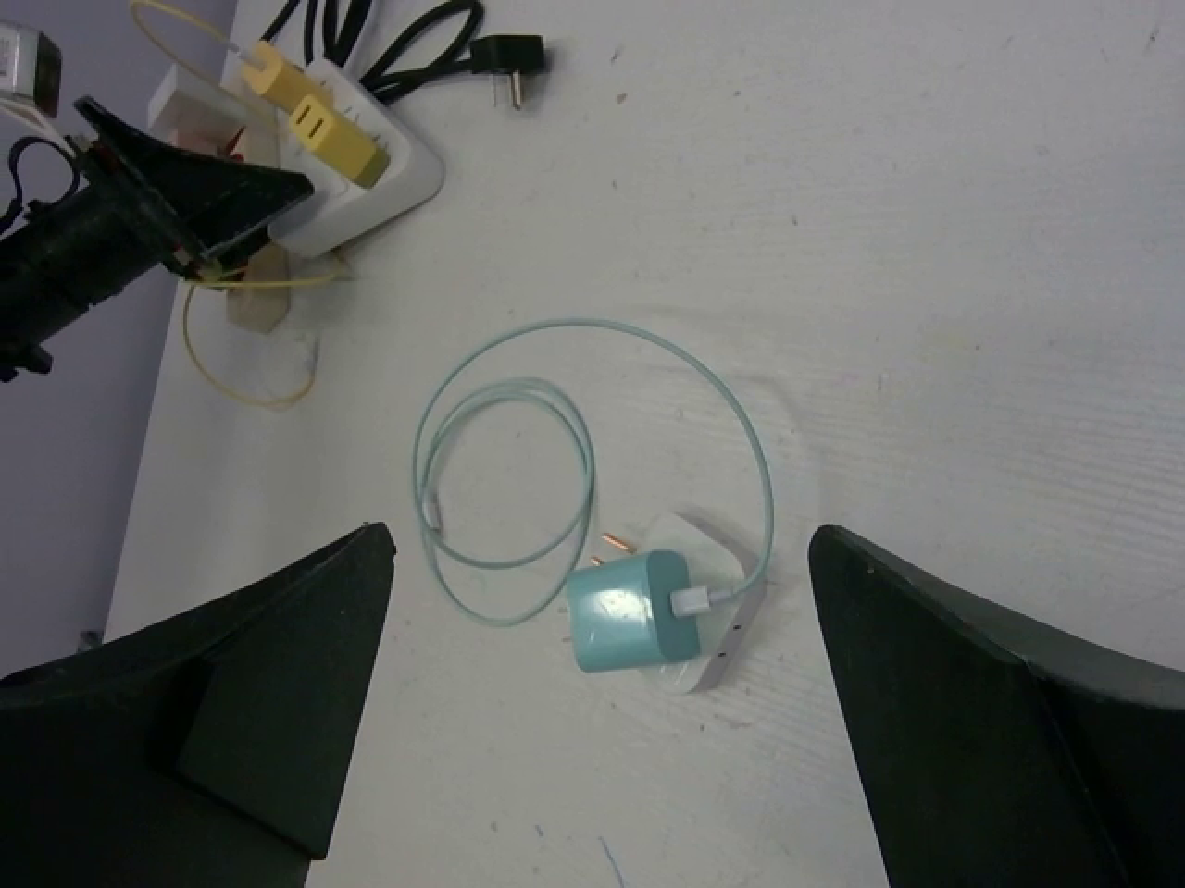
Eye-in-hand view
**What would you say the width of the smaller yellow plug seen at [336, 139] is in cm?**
The smaller yellow plug seen at [336, 139] is approximately 2.9 cm in width.

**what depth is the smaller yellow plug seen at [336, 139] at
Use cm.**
The distance between the camera and the smaller yellow plug seen at [336, 139] comes out to 41.8 cm.

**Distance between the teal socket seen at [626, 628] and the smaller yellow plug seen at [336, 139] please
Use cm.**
A straight line from the teal socket seen at [626, 628] to the smaller yellow plug seen at [336, 139] would be 33.1 cm long.

